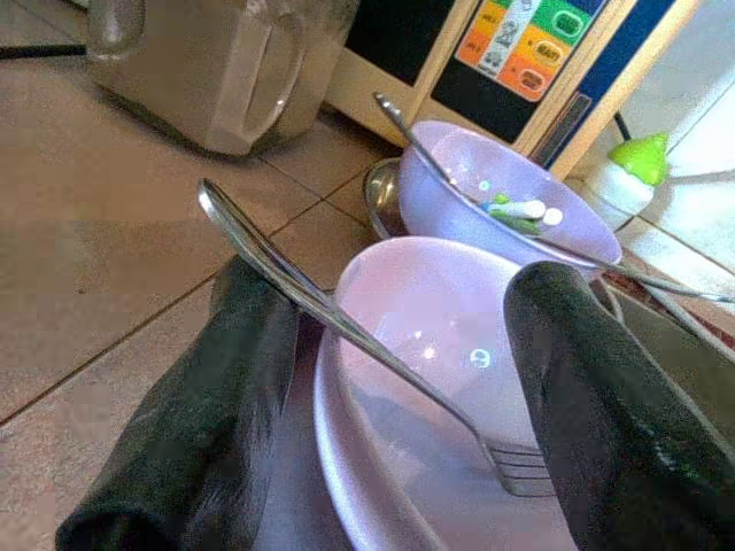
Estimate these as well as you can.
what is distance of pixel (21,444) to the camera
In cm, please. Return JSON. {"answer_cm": 12.7}
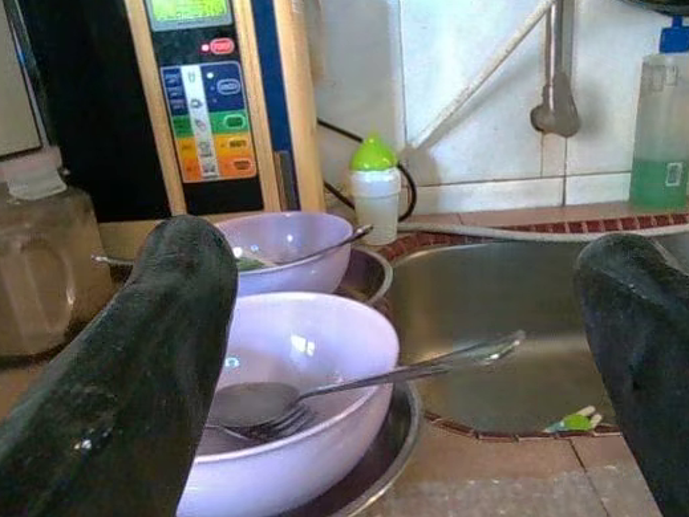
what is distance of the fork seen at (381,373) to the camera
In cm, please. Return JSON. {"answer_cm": 24.0}
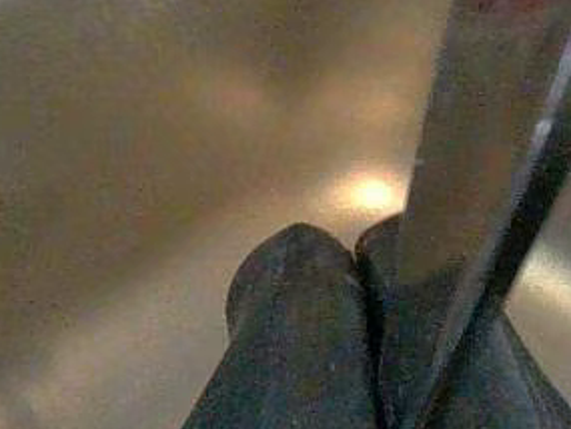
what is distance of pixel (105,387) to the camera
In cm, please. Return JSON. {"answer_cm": 25.2}
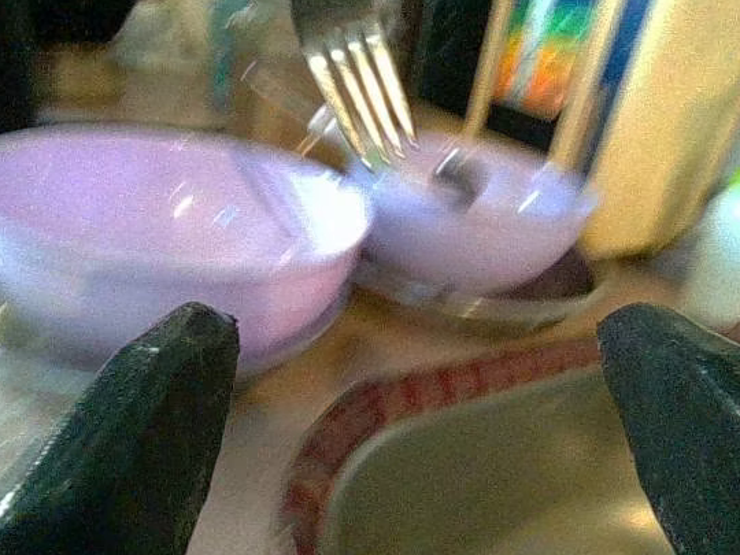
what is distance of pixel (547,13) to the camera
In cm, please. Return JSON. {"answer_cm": 34.3}
